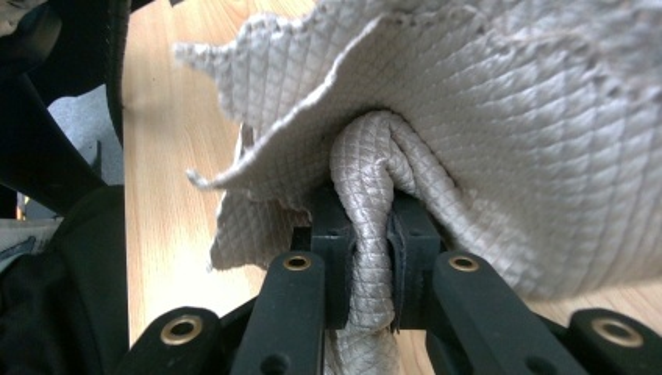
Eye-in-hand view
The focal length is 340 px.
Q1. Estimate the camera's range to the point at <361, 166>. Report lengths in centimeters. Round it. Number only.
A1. 9

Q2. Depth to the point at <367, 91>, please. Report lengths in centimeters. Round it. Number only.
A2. 8

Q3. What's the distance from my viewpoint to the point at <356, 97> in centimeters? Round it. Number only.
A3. 8

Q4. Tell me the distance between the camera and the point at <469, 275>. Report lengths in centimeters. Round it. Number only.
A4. 7

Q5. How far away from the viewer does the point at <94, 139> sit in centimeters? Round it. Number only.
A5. 142

